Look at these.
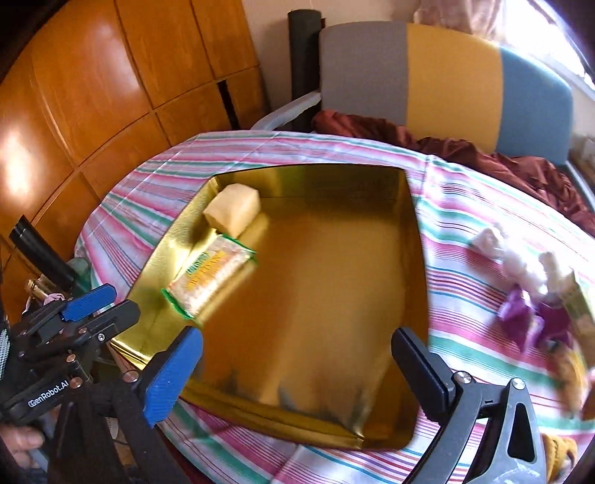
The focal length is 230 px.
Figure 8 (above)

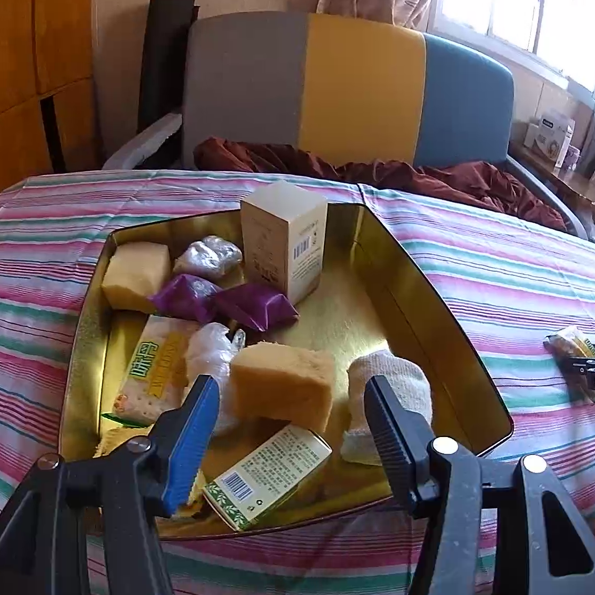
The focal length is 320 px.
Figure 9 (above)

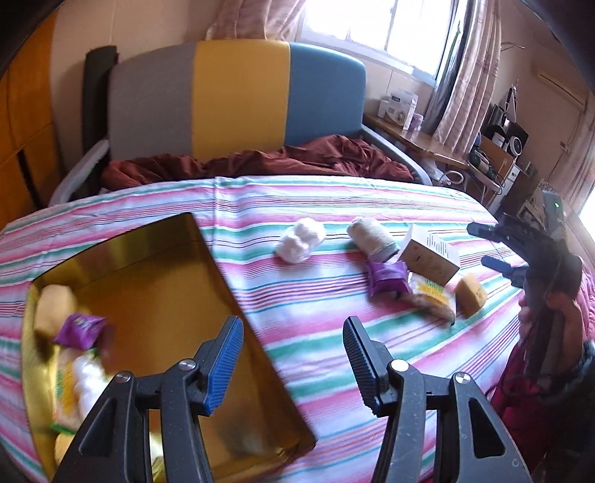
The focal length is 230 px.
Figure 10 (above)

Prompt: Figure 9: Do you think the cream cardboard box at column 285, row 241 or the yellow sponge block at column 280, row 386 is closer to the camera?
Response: the yellow sponge block

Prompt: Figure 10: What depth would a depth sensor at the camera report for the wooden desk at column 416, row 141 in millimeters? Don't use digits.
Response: nine hundred twenty-three millimetres

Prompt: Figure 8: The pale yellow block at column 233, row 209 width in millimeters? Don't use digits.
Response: seventy-three millimetres

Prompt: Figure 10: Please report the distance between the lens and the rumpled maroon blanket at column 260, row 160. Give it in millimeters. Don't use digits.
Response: four hundred thirty-two millimetres

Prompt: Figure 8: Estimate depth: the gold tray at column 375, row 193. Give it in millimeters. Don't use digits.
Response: two hundred seventy-three millimetres

